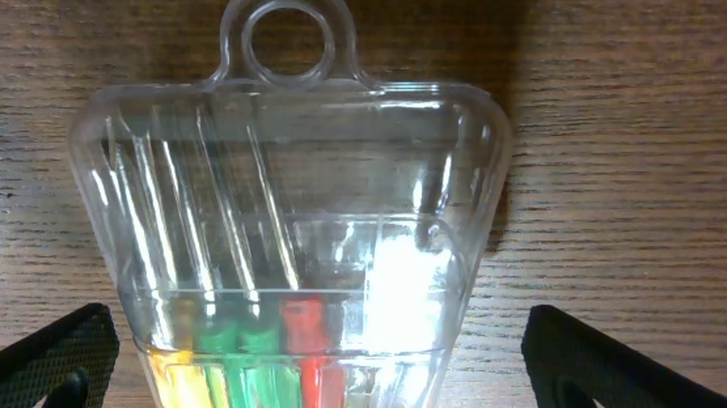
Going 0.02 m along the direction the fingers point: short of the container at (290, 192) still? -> No
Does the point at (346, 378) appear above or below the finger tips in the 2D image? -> Below
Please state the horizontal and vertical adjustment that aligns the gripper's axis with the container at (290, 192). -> Left 0.006 m / up 0.029 m
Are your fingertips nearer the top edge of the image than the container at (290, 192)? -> No
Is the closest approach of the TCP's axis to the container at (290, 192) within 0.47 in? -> No
